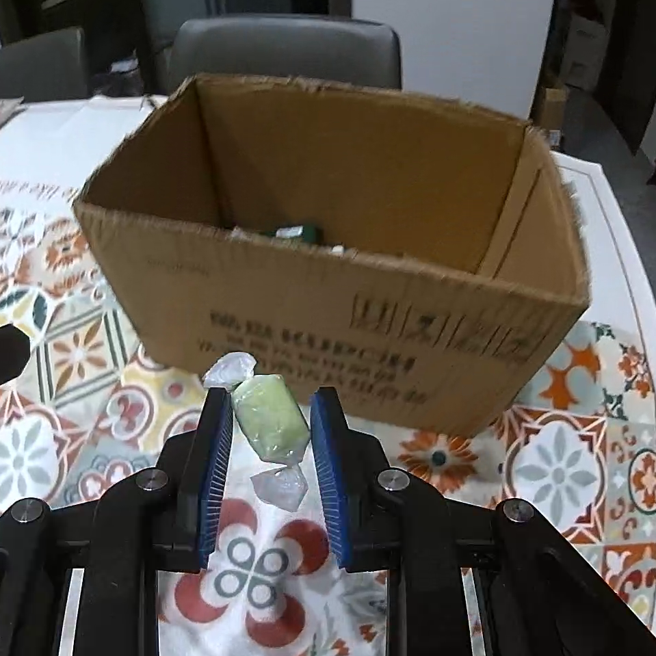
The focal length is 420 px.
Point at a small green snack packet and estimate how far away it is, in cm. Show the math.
Position in the image: (266, 409)
Opposite edges: (248, 378), (294, 463)
Size in the image = √((294 - 248)² + (463 - 378)²) = 97 px
Physical size ≈ 2.8 cm
Distance from the camera = focal length · physical size / size in the image = 420 · 2.8 / 97 = 12.1 cm
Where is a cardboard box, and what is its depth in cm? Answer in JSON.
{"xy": [456, 286], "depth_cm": 13.8}
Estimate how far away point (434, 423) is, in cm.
23.3
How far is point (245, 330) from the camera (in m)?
0.210
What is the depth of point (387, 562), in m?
0.063
